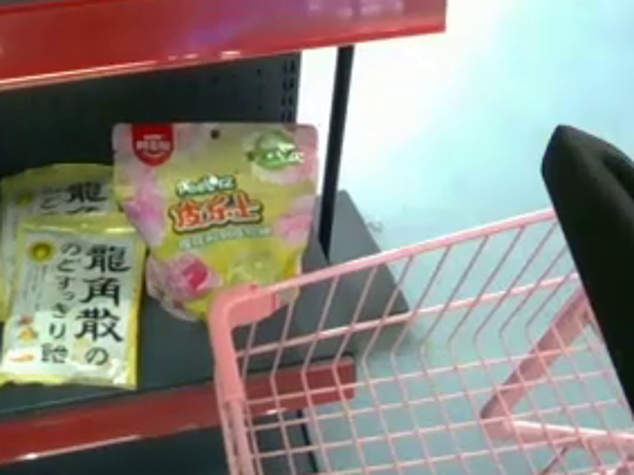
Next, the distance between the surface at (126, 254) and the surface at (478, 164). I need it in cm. 112.0 cm
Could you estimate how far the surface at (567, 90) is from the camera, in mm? 1856 mm
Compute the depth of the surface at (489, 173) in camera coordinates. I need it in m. 1.677 m
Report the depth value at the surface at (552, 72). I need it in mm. 1893 mm
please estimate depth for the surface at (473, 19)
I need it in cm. 199.6 cm
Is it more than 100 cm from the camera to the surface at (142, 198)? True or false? false
